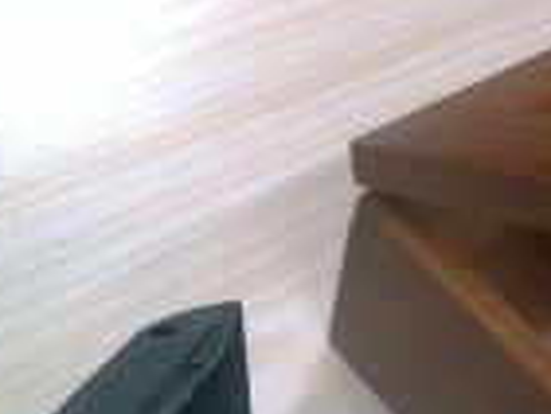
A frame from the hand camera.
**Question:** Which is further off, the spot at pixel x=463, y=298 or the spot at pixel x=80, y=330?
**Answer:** The spot at pixel x=80, y=330

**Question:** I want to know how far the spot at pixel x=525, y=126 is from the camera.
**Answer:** About 15.8 centimetres

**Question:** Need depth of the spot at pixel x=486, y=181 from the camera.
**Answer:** About 14.0 centimetres

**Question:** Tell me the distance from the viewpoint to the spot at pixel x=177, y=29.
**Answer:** About 27.4 centimetres

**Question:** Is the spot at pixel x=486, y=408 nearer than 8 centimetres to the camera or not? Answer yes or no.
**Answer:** No

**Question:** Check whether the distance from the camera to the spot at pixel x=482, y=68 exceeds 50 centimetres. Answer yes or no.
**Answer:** No

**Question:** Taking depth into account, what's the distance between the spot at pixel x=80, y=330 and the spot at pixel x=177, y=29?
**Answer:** About 10.8 centimetres

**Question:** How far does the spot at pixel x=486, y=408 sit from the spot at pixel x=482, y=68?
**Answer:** About 14.6 centimetres

